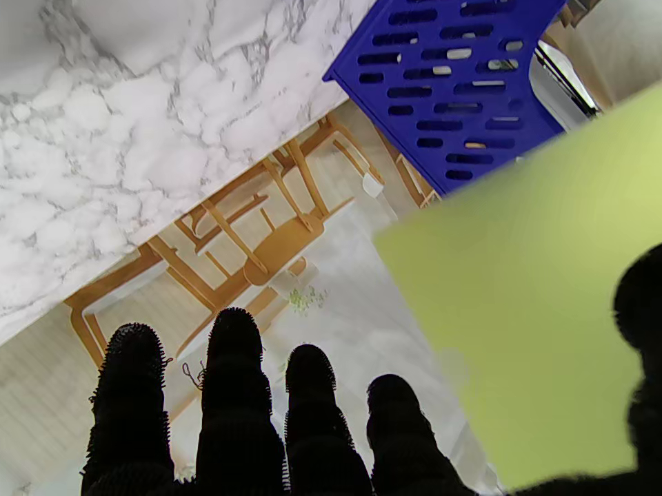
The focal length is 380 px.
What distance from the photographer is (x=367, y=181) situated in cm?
73.3

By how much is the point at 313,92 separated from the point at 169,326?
36.8 centimetres

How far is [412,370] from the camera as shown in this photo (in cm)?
64.8

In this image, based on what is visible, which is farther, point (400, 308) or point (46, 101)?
point (400, 308)

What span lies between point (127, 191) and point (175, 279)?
26.8 cm

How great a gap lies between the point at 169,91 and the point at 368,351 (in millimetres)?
507

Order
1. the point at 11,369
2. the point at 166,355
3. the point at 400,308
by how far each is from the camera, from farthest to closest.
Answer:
1. the point at 400,308
2. the point at 166,355
3. the point at 11,369

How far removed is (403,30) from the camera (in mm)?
367

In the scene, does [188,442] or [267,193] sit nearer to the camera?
[188,442]

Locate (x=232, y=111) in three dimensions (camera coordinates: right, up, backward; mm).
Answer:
(-87, 120, -331)

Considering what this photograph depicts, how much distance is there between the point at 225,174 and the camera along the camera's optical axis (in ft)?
1.482

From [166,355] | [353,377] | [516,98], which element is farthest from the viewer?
[353,377]

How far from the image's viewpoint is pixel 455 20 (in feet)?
1.130

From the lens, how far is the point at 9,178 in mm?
196

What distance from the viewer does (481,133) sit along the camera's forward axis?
14.95 inches

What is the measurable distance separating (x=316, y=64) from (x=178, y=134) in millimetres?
174

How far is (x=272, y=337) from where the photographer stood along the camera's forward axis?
58.3cm

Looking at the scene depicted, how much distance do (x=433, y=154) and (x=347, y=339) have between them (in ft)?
1.130

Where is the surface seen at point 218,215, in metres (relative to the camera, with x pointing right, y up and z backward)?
(-0.179, 0.051, -0.594)

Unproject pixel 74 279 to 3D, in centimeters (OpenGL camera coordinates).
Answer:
(-25.1, -3.1, -36.2)

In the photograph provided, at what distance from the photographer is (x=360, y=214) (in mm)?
750

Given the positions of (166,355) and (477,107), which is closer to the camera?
(477,107)

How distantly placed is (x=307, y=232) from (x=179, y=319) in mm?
255
